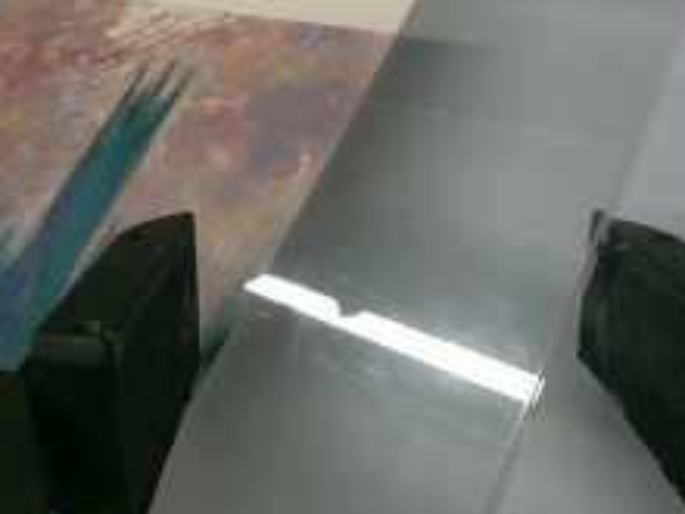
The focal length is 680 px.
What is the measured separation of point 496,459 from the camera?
0.126m

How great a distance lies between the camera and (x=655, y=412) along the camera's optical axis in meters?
0.083

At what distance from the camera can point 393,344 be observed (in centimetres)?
14.0

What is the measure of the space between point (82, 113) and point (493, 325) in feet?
0.326

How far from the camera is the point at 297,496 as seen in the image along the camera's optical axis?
0.456 feet

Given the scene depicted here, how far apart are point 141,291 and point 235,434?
7.5cm

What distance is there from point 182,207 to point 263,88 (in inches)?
1.10

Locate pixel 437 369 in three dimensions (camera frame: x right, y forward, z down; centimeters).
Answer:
(1.9, 13.5, 2.2)

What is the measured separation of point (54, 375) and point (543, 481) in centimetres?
8.9

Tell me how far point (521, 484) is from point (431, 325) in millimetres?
33

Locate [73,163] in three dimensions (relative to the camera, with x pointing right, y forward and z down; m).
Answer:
(-0.057, 0.141, -0.020)

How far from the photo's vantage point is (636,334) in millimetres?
87

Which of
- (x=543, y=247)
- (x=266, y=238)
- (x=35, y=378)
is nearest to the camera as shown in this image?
(x=35, y=378)

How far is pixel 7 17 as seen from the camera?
0.600ft

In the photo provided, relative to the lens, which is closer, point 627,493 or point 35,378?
point 35,378

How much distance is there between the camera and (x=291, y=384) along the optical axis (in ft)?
0.482

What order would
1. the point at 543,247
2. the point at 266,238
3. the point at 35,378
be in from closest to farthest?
the point at 35,378 → the point at 266,238 → the point at 543,247

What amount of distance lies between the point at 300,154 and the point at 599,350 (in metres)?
0.058

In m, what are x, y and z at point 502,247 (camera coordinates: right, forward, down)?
(0.032, 0.136, -0.002)

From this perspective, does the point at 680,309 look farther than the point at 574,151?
No

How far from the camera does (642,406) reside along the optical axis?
0.086 meters

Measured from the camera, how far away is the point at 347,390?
141mm

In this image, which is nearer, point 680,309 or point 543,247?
point 680,309
